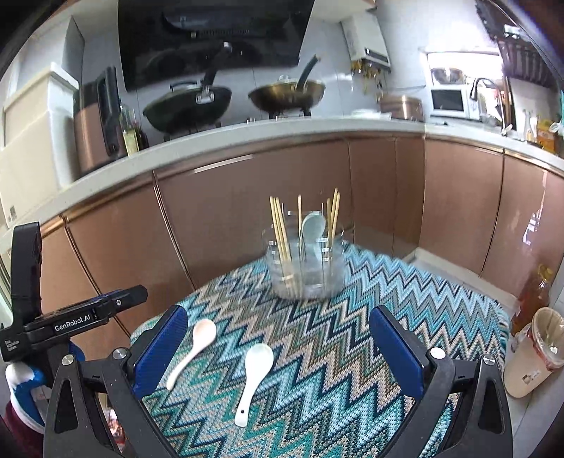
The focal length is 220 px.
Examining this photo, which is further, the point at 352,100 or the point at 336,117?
the point at 352,100

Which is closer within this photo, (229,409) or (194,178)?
(229,409)

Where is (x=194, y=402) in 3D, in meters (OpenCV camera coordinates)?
(-0.125, 0.233, 0.241)

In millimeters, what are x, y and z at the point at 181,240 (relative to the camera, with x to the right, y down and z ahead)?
(-234, -11, 487)

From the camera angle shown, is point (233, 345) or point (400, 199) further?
point (400, 199)

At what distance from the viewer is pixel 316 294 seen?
401 mm

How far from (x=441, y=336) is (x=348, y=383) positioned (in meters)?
0.18

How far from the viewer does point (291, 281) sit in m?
0.40

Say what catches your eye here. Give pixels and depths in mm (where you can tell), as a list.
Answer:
- clear holder (307,268)
- lined bin (536,349)
- microwave (451,102)
- oil bottle (532,296)
- smaller white spoon (252,377): 272 mm
- zigzag-patterned table cloth (317,352): 304 mm

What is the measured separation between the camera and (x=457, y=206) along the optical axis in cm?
80.5

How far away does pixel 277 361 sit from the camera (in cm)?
30.1

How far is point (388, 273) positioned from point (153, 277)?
0.56 metres

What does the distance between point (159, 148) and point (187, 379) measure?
44.8cm

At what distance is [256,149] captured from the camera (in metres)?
0.49

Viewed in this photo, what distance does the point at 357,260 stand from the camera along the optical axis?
0.50 m

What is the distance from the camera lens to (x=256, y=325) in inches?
14.80

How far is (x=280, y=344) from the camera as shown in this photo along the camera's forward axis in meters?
0.33

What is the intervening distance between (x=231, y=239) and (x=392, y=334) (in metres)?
0.50
